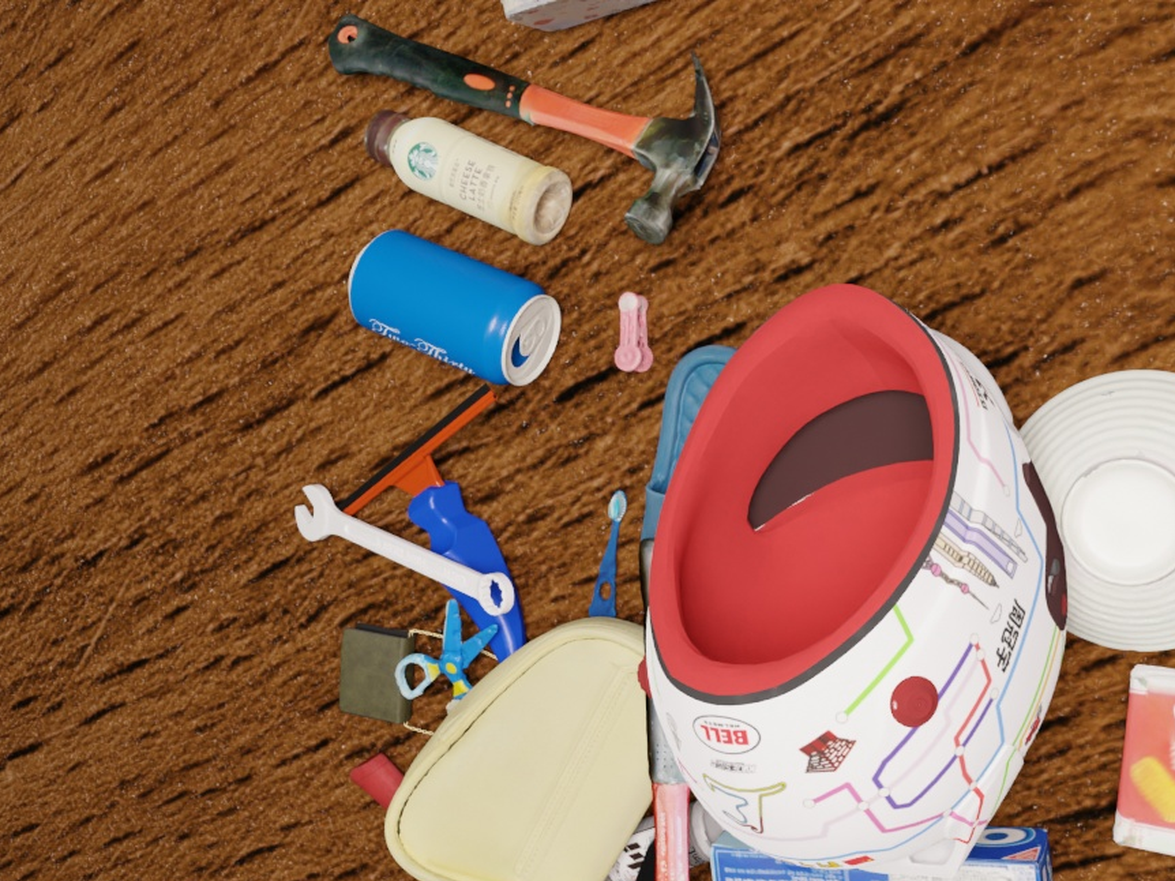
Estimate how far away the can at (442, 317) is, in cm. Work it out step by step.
Edge pixels: (352, 265), (554, 352)
Actual size across the line of sight ≈ 16.2 cm
Size in pixels = √((554 - 352)² + (352 - 265)²) = 220 px
Focal length ≈ 1250 px
Distance from the camera = focal length · actual size / size in pixels = 1250 · 16.2 / 220 = 92.0 cm
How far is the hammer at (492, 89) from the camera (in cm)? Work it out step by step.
Edge pixels: (344, 15), (679, 198)
Actual size across the line of sight ≈ 27.1 cm
Size in pixels = √((679 - 344)² + (198 - 15)²) = 382 px
Distance from the camera = focal length · actual size / size in pixels = 1250 · 27.1 / 382 = 88.7 cm
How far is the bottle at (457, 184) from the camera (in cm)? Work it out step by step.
Edge pixels: (368, 124), (568, 216)
Actual size across the line of sight ≈ 16.2 cm
Size in pixels = √((568 - 368)² + (216 - 124)²) = 220 px
Distance from the camera = focal length · actual size / size in pixels = 1250 · 16.2 / 220 = 92.0 cm
